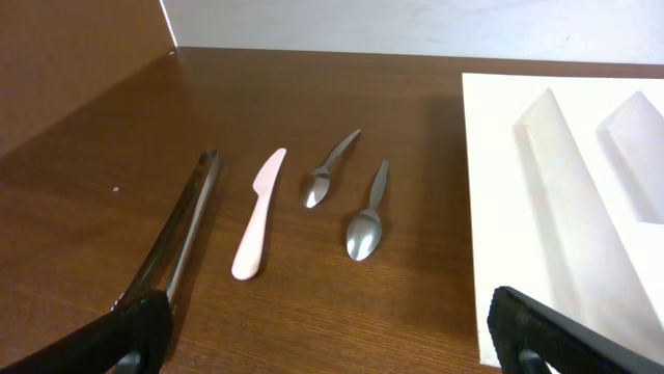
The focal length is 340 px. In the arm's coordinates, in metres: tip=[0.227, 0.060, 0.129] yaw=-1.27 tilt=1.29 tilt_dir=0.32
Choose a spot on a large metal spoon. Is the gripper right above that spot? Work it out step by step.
Large metal spoon: at (365, 228)
Where the gripper would land: below the picture
Error right in the picture ≈ 0.019 m
Error up in the picture ≈ 0.135 m
Picture right, in the arm's axes = (cos(yaw), sin(yaw)) = (cos(-1.27), sin(-1.27)) = (0.296, -0.955)
Picture up, in the arm's axes = (-sin(yaw), cos(yaw)) = (0.955, 0.296)
Move = error right * picture right + error up * picture up = 0.019 * (0.296, -0.955) + 0.135 * (0.955, 0.296) = (0.135, 0.022) m
Target = tip + move = (0.227, 0.060) + (0.135, 0.022) = (0.362, 0.082) m
Distance to move = sqrt(0.135^2 + 0.022^2) = 0.137 m
Lined up (within 0.02 m)? 0.137 >= 0.02, so no
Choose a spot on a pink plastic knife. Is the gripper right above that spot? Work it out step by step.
Pink plastic knife: at (250, 249)
Where the gripper would land: below the picture
Error right in the picture ≈ -0.078 m
Error up in the picture ≈ 0.125 m
Picture right, in the arm's axes = (cos(yaw), sin(yaw)) = (cos(-1.27), sin(-1.27)) = (0.296, -0.955)
Picture up, in the arm's axes = (-sin(yaw), cos(yaw)) = (0.955, 0.296)
Move = error right * picture right + error up * picture up = -0.078 * (0.296, -0.955) + 0.125 * (0.955, 0.296) = (0.096, 0.111) m
Target = tip + move = (0.227, 0.060) + (0.096, 0.111) = (0.323, 0.171) m
Distance to move = sqrt(0.096^2 + 0.111^2) = 0.147 m
Lined up (within 0.02 m)? 0.147 >= 0.02, so no
